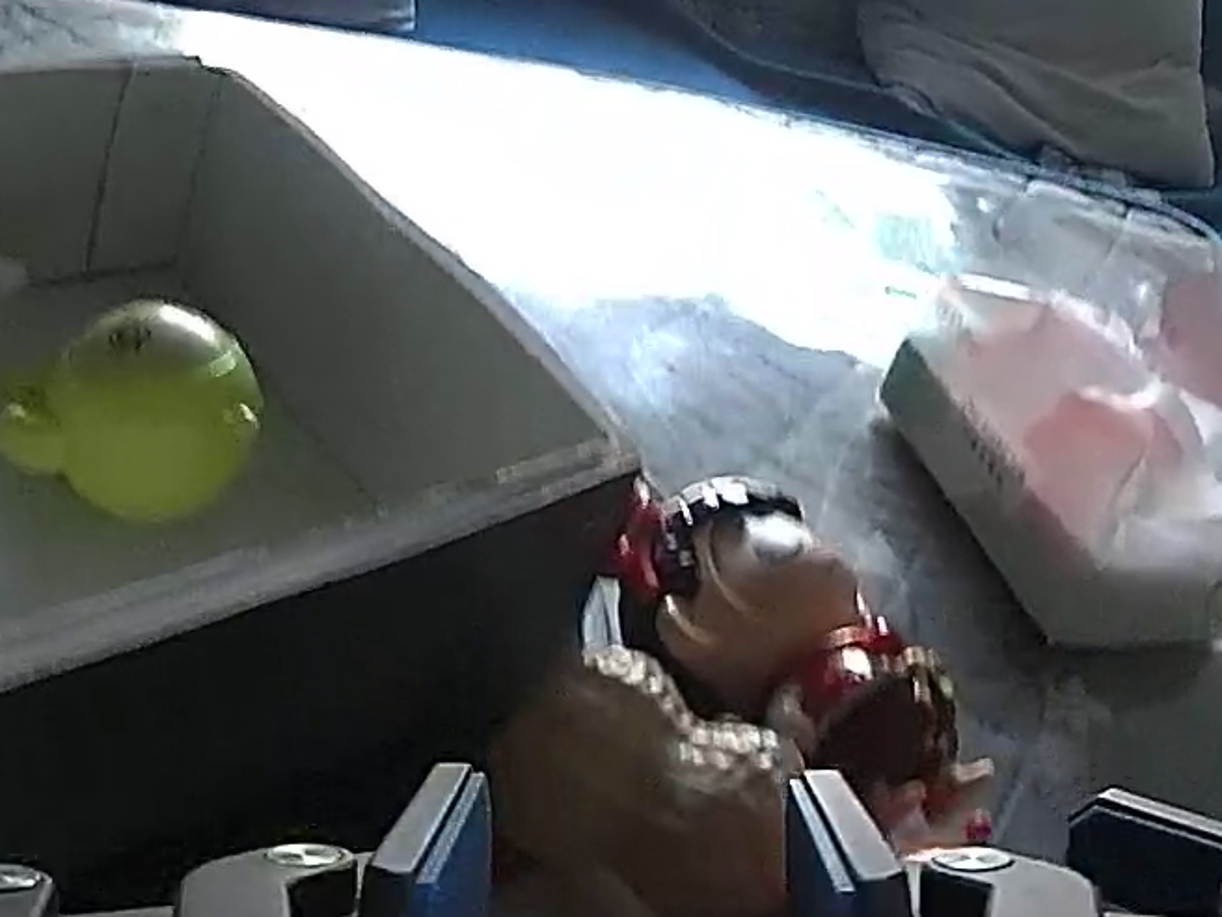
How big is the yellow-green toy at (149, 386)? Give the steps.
Actual size ≈ 4.9 cm
Edges: (87, 503), (190, 309)
Size in pixels = √((190 - 87)² + (503 - 309)²) = 220 px
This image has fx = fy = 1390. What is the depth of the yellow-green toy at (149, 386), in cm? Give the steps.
Distance = focal length · actual size / size in pixels = 1390 · 4.9 / 220 = 31.0 cm
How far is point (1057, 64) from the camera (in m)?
1.95
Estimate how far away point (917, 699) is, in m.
0.28
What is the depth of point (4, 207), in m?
0.35
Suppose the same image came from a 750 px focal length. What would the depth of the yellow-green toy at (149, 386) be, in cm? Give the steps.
Distance = focal length · actual size / size in pixels = 750 · 4.9 / 220 = 16.7 cm
